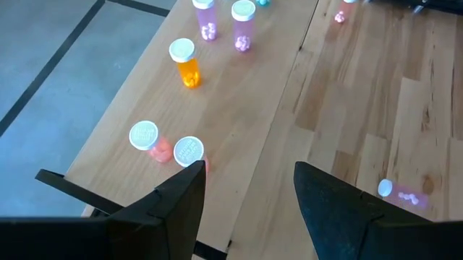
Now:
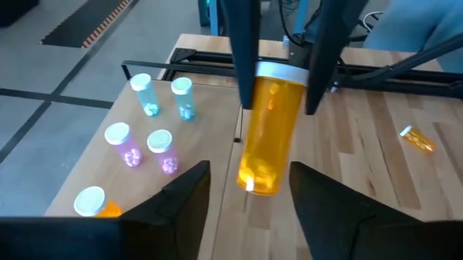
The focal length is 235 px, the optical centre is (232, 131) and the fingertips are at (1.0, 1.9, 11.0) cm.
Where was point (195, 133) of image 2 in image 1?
[267, 22]
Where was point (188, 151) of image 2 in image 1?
[259, 34]
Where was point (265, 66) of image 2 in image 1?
out of view
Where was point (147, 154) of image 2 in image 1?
[222, 30]
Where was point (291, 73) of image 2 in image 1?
out of view
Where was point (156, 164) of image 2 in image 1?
[230, 40]
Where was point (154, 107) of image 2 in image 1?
out of view
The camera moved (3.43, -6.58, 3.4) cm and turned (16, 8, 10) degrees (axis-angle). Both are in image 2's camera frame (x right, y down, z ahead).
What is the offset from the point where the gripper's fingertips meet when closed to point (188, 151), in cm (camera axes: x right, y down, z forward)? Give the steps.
Match in image 1: (259, 34)
Lens distortion: small
Without the rotation = (259, 34) rotated by (-16, -8, -10) degrees = (215, 104)
Parallax in y = 104 - 151 = -47 px
Pixels from centre = 104 - 131 = -27 px
Depth = (focal length · move down - pixels from centre · move ahead) / parallax = (235 · (-6.58) - (-27) · 3.4) / (-47) = (-1546.3 - (-91.8)) / (-47) = -1454.5 / (-47) = 30.9 cm
Right of the camera = (x - centre x) · depth / focal length = (188 - 232) · 30.9 / 235 = -5.8 cm
Down from the camera = (y - centre y) · depth / focal length = (151 - 131) · 30.9 / 235 = 2.6 cm
From the fingertips = (right, down, depth) - fingertips = (-5.8, 2.6, 30.9) - (1.0, 1.9, 11.0) = (-6.8, 0.7, 19.9) cm
If I closed now, would that point be between the fingertips? no
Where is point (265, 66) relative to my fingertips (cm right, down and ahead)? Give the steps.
Match in image 1: out of view, so can't triangulate
Depth ≈ 11.2 cm
Right of the camera = (x - centre x) · depth / focal length = (265 - 232) · 11.2 / 235 = 1.6 cm
Down from the camera = (y - centre y) · depth / focal length = (66 - 131) · 11.2 / 235 = -3.1 cm
From the fingertips = (right, down, depth) - fingertips = (1.6, -3.1, 11.2) - (1.0, 1.9, 11.0) = (0.6, -5.0, 0.2) cm
If I closed now, would that point be between the fingertips? no
